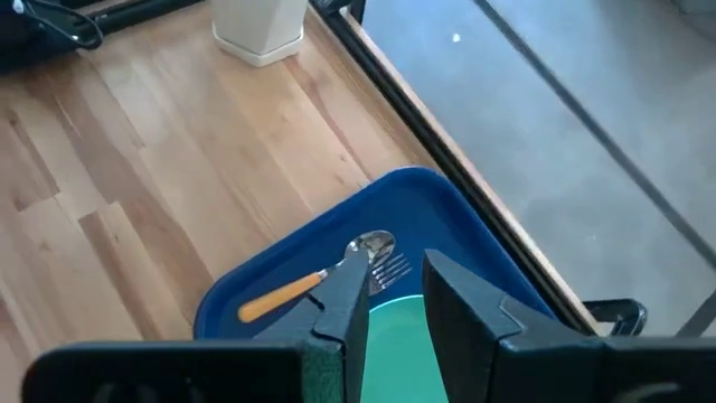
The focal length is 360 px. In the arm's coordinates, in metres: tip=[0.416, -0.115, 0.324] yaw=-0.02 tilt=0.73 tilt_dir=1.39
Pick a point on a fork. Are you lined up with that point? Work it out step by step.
Fork: at (391, 269)
Spot straight below the gripper: (332, 320)
Gap right in the picture ≈ 0.069 m
Gap up in the picture ≈ 0.060 m
Picture right, in the arm's axes = (cos(yaw), sin(yaw)) = (cos(-0.02), sin(-0.02)) = (1.000, -0.020)
Picture up, in the arm's axes = (-sin(yaw), cos(yaw)) = (0.020, 1.000)
Move = gap right × picture right + gap up × picture up = 0.069 × (1.000, -0.020) + 0.060 × (0.020, 1.000) = (0.070, 0.059) m
Goal = tip + move = (0.416, -0.115) + (0.070, 0.059) = (0.486, -0.056) m
Length of the move = √(0.070² + 0.059²) = 0.092 m
Lined up (within 0.02 m)? 0.092 ≥ 0.02, so no
